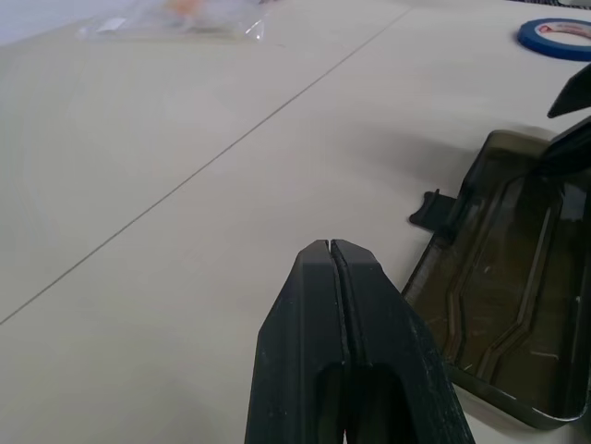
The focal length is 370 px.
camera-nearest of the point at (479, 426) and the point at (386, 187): The point at (479, 426)
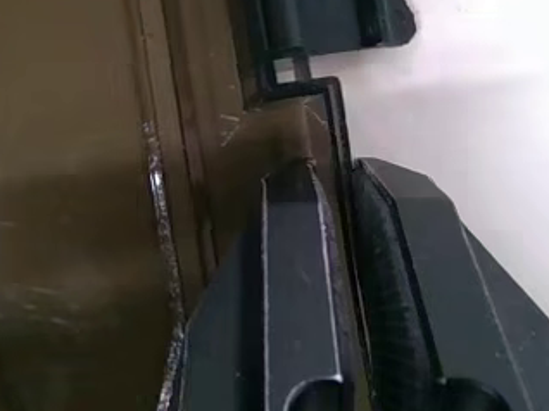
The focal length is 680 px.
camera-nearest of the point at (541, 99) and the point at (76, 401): The point at (76, 401)
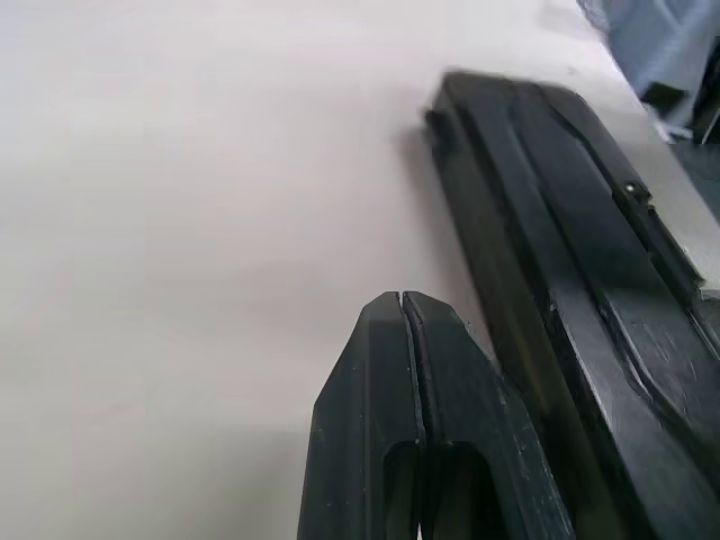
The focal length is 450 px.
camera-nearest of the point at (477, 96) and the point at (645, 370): The point at (645, 370)
